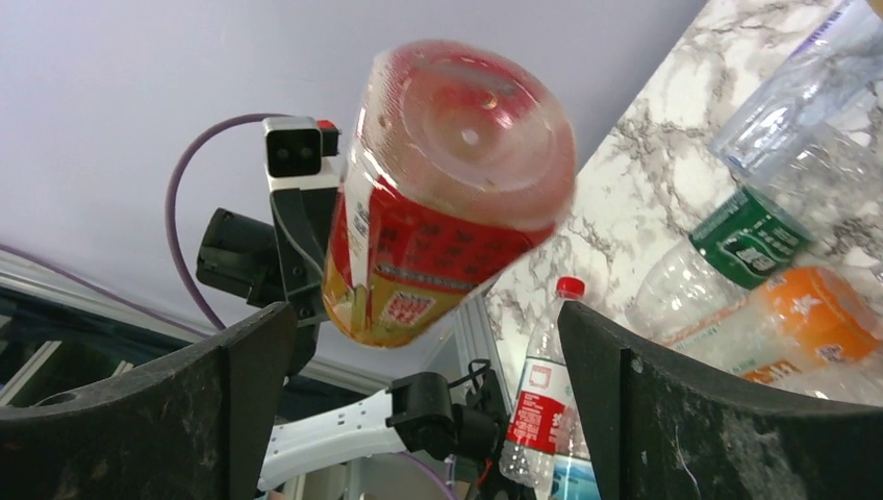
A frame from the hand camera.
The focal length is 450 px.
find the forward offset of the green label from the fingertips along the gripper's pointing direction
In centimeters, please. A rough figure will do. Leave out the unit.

13

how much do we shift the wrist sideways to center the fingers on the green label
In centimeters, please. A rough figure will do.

23 to the right

